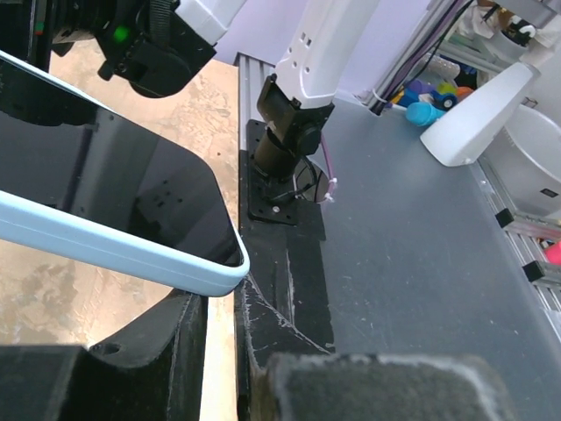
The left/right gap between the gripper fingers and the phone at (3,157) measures 5.3 centimetres to the left.
